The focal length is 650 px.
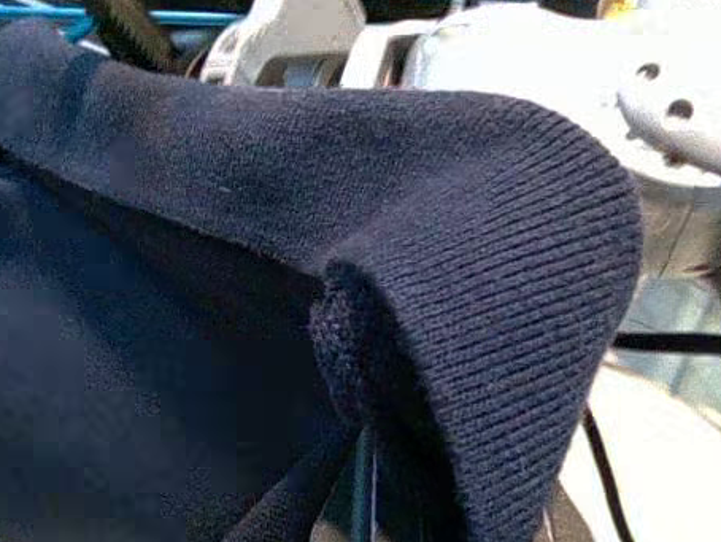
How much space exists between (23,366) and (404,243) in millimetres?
97

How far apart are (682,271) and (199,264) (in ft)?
0.397

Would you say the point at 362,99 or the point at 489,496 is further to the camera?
the point at 362,99

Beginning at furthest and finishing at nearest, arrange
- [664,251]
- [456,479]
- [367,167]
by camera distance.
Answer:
[664,251] → [367,167] → [456,479]

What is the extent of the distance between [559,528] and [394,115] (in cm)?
5.9

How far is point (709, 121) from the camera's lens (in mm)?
142

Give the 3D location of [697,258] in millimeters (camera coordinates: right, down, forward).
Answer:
(85, -3, 158)

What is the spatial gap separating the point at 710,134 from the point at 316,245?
9.8 cm

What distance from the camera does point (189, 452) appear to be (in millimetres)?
123

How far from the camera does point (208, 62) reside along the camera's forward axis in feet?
0.599

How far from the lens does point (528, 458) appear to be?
0.209 feet

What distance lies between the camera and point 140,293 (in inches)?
5.03

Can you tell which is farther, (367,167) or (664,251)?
(664,251)

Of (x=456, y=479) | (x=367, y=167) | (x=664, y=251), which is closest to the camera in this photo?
(x=456, y=479)

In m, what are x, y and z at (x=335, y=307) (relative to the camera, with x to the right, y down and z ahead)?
(-0.003, 0.004, 0.073)

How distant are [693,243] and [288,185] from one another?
106mm

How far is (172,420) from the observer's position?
0.408 feet

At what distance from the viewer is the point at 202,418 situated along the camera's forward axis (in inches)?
4.82

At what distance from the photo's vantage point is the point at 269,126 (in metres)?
0.105

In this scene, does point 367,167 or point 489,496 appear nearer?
point 489,496

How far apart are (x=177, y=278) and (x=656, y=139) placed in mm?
109

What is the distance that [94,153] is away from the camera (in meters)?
0.129

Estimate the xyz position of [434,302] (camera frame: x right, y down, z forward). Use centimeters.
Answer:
(0.7, 0.3, 6.5)
